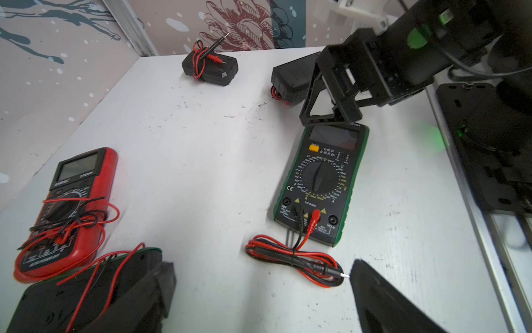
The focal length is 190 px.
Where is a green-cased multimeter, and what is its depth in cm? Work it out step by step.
Pixel: (320, 181)
Edge pixels: (290, 170), (352, 186)
Apparent span = sqrt((352 - 290)^2 + (186 - 170)^2) = 64 px
Actual span ≈ 7.7 cm
Distance = focal length * actual span / apparent span = 190 * 7.7 / 64 = 22.9 cm
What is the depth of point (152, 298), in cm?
7.6
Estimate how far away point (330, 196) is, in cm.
22.1
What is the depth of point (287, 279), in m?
0.207
